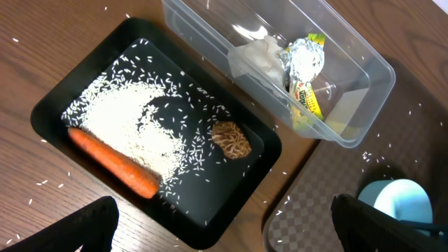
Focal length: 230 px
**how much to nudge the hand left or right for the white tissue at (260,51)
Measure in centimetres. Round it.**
right 5 cm

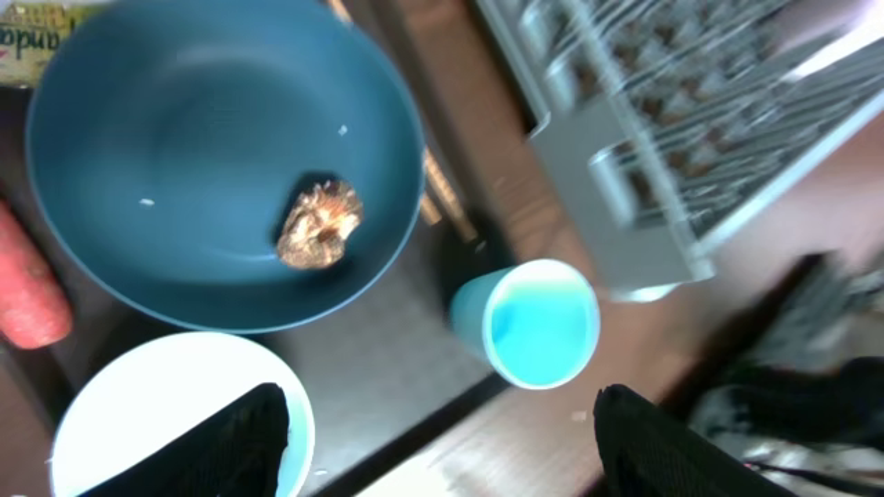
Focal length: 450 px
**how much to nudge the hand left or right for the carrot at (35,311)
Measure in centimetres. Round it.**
left 21 cm

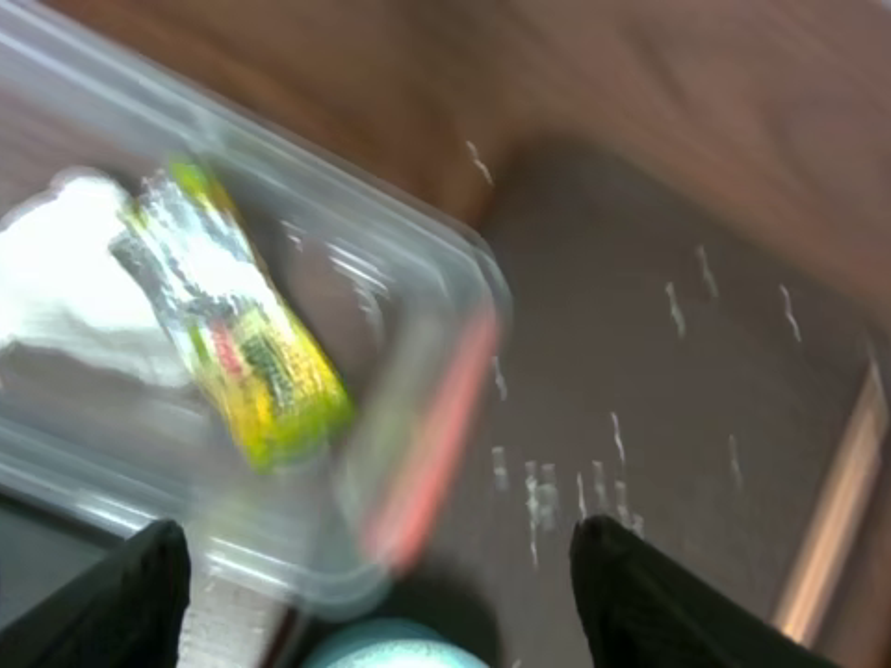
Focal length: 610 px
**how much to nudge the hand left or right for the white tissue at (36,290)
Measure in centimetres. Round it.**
left 15 cm

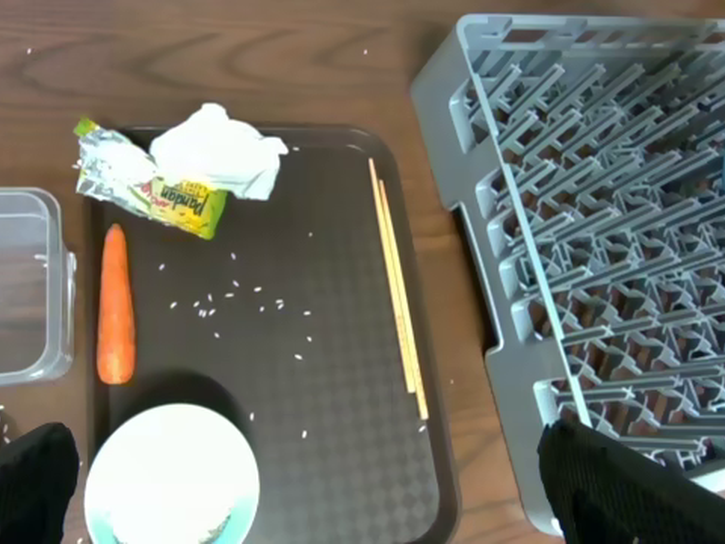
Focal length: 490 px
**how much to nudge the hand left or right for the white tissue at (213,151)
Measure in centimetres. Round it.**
left 9 cm

